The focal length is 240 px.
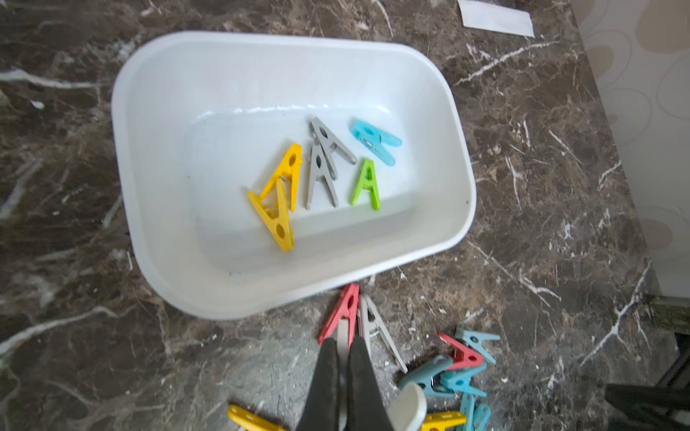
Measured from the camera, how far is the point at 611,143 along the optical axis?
0.427 metres

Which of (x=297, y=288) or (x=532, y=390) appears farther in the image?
(x=532, y=390)

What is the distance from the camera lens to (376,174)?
0.251 meters

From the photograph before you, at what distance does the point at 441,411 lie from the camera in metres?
0.244

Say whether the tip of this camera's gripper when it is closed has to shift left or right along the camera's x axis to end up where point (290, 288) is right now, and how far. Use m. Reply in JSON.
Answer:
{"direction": "left", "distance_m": 0.032}

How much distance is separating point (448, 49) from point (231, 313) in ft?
1.223

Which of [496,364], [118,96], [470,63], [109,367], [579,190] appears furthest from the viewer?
[579,190]

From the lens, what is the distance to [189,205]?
0.187 meters

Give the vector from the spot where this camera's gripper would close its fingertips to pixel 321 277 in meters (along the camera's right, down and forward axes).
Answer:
(-0.014, -0.011, 0.070)

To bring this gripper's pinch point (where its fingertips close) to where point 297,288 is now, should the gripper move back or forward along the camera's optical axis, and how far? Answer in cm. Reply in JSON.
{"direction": "forward", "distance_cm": 5.5}

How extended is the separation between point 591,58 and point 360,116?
1.902ft

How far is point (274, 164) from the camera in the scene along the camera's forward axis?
0.215 m

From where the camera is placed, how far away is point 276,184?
210 millimetres

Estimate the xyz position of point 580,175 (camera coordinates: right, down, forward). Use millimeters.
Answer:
(380, -60, 382)

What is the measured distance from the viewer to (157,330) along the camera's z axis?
174mm

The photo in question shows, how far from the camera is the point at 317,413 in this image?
6.2cm

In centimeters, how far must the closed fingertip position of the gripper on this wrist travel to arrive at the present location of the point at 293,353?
12.9

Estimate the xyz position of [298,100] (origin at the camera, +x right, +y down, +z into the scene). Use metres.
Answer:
(-0.039, -0.099, 0.221)

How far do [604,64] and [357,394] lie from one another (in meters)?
0.732

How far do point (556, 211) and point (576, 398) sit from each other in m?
0.232

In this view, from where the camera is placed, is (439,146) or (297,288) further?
(439,146)

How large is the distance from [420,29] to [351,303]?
0.320 m

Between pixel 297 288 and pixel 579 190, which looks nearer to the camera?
pixel 297 288

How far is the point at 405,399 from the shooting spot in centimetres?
9.2

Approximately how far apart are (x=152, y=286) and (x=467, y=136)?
0.341m

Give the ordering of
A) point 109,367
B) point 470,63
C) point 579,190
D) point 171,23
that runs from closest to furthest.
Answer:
1. point 109,367
2. point 171,23
3. point 470,63
4. point 579,190

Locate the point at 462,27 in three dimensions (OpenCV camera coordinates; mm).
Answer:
(168, -244, 334)
